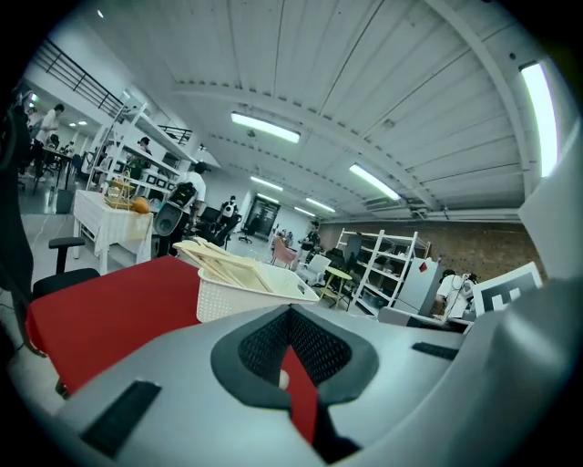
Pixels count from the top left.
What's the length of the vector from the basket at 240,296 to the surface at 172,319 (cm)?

About 19.7 cm.

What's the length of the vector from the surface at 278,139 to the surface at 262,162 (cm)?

About 153.5 cm.

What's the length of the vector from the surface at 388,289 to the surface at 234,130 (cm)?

About 514.1 cm.

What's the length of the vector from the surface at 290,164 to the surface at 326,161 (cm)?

About 112.0 cm.

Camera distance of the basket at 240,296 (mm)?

About 317 mm.

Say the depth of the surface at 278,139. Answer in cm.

About 268.0 cm.

